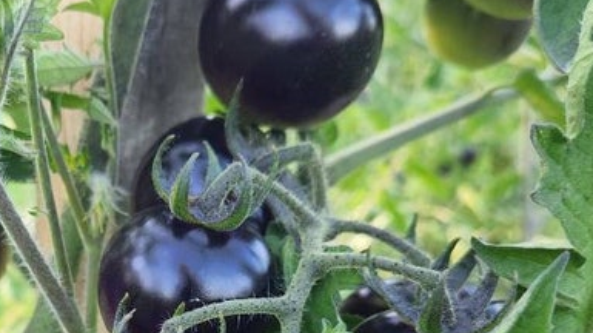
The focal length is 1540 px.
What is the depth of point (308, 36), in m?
0.414
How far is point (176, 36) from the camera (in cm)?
48.0
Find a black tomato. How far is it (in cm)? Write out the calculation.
Position in the image: (290, 37)
Edge pixels: (199, 34), (381, 42)
Apparent size = sqrt((381 - 199)**2 + (42 - 34)**2) = 182 px
Physical size ~ 5.0 cm
Distance from the camera = focal length * physical size / apparent size = 1540 * 5.0 / 182 = 42.3 cm
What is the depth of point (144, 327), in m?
0.384
